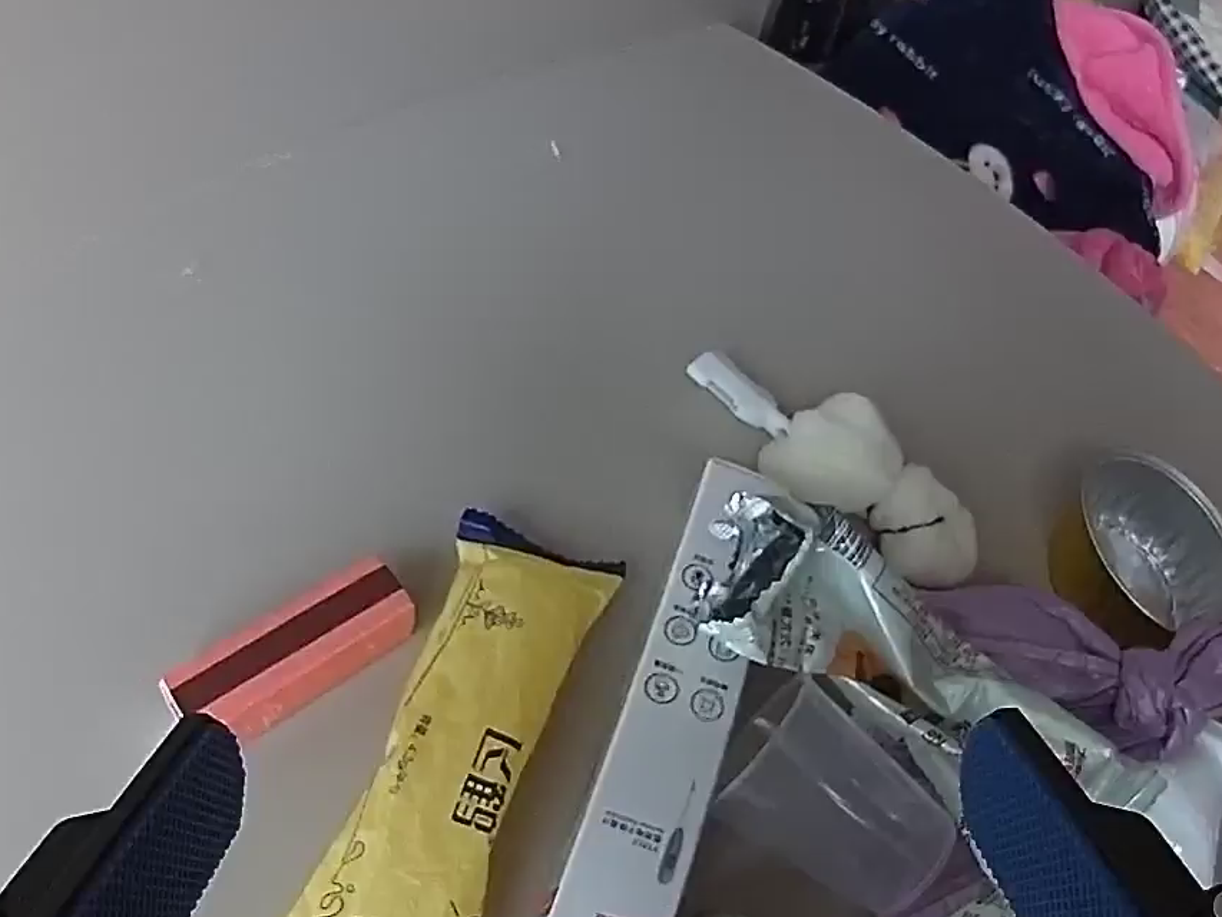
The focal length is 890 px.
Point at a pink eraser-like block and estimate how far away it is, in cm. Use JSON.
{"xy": [295, 639], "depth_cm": 20.6}
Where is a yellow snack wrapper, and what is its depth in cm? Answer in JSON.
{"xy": [417, 818], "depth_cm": 18.4}
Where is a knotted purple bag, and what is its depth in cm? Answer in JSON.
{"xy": [1105, 661], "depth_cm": 21.6}
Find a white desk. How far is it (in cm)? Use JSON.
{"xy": [59, 274], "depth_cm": 27.9}
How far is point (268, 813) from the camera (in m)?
0.195
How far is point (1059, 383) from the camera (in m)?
0.355
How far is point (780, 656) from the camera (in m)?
0.201
